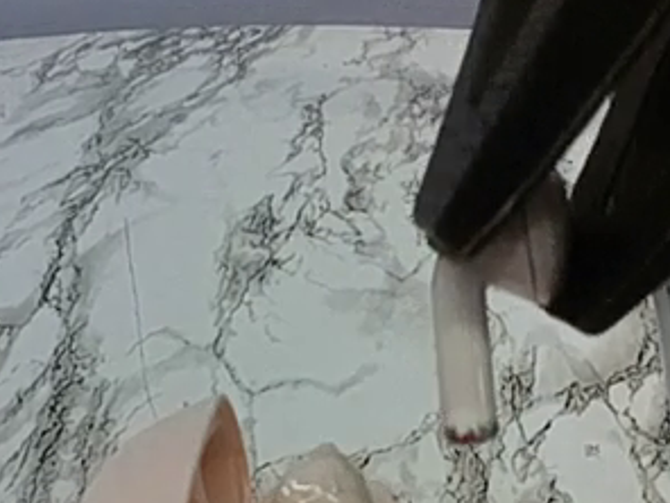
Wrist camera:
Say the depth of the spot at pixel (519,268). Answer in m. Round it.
Its depth is about 0.08 metres.
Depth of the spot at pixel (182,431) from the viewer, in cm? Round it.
About 9 centimetres from the camera.
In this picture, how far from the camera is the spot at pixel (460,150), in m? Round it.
That's 0.08 metres.
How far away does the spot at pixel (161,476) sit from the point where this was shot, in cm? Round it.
Approximately 8 centimetres.
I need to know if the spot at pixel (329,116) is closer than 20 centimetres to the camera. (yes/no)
No.
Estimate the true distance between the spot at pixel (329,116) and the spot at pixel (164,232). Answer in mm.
I get 163 millimetres.
